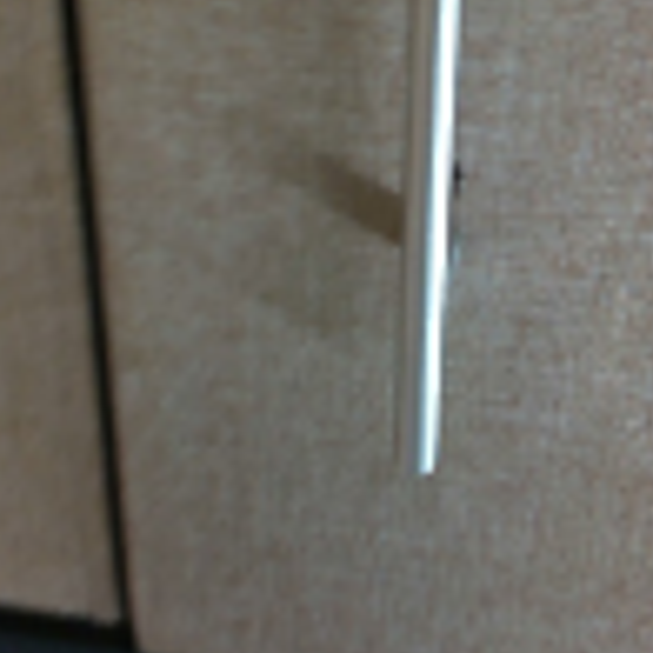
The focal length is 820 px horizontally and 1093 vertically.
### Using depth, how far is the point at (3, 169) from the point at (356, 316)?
10.7 cm

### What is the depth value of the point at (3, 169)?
23.6 cm

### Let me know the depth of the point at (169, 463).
25.5 cm

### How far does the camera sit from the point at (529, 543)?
24.2 cm

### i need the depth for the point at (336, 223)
22.0 cm

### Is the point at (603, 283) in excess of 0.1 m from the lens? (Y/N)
Y

